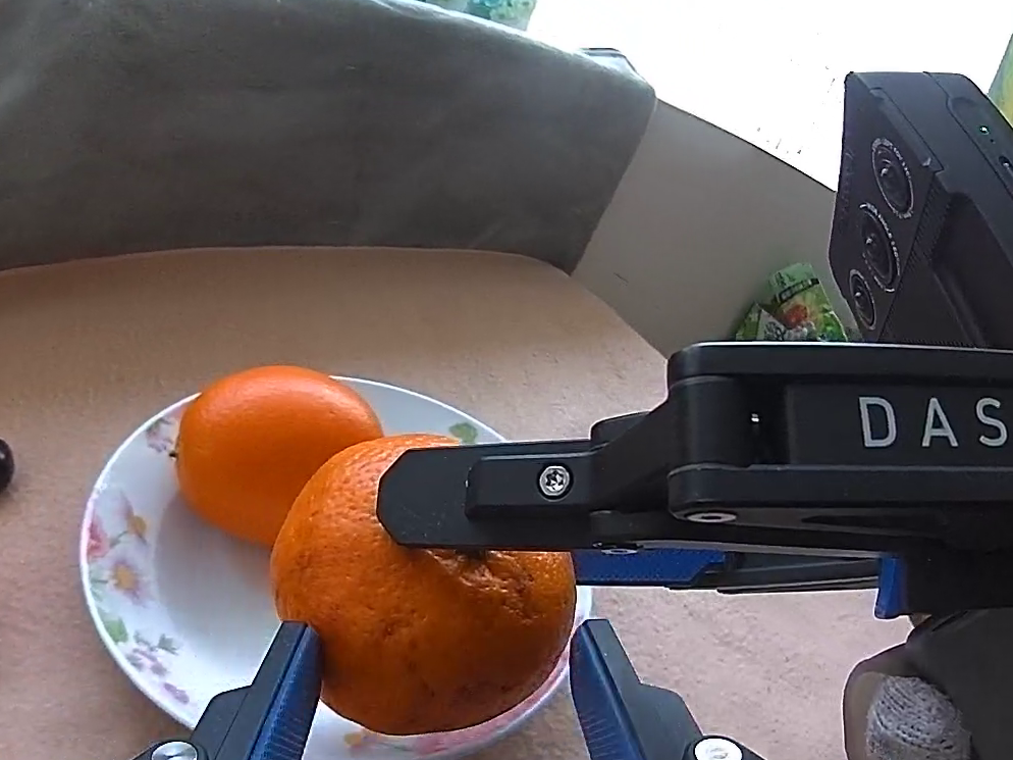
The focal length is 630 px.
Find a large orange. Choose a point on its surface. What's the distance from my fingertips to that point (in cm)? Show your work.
Where the fingertips would meet: at (446, 638), depth ≈ 13.1 cm
Large orange: at (433, 640), depth ≈ 11.6 cm
Ahead = object depth - fingertip depth = 11.6 - 13.1 = -1.5 cm
Right of the fingertips ≈ -0.2 cm
Down from the fingertips ≈ -0.3 cm
Total distance = √(ahead² + right² + down²) = √((-1.5)² + (-0.2)² + (-0.3)²) = 1.5 cm
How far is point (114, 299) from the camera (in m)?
0.311
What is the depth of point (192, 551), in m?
0.212
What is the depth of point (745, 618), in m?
0.281
